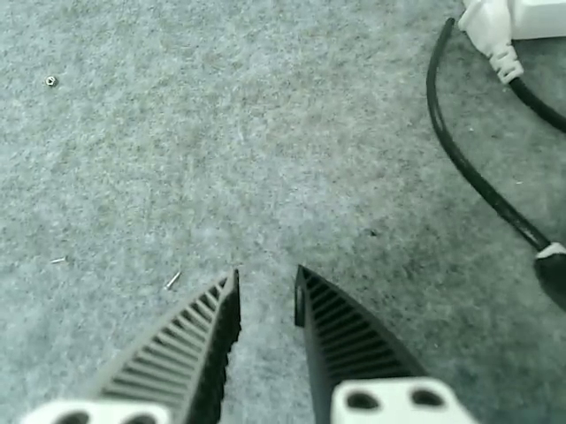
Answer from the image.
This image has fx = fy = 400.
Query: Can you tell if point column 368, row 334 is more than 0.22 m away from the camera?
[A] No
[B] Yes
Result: A
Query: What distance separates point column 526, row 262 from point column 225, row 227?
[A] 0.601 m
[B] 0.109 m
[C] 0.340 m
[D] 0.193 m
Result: B
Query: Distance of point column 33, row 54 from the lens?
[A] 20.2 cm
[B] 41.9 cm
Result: A
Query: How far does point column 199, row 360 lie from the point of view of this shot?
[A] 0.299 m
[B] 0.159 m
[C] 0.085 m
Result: C
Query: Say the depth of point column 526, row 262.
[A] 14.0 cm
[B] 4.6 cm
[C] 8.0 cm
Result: A
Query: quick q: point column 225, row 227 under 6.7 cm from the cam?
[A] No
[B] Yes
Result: A
